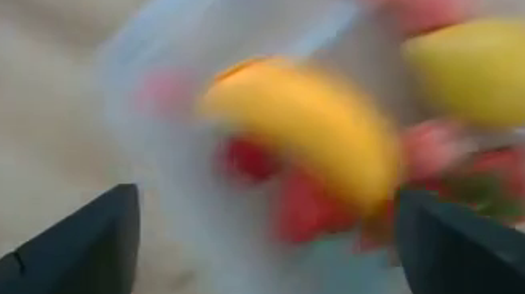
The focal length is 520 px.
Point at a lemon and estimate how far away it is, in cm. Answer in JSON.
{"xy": [492, 66], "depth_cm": 20.4}
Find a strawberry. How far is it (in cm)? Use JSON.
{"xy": [250, 162], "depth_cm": 23.1}
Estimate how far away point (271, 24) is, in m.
0.26
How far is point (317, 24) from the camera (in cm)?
25.4
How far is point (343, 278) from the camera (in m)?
0.24
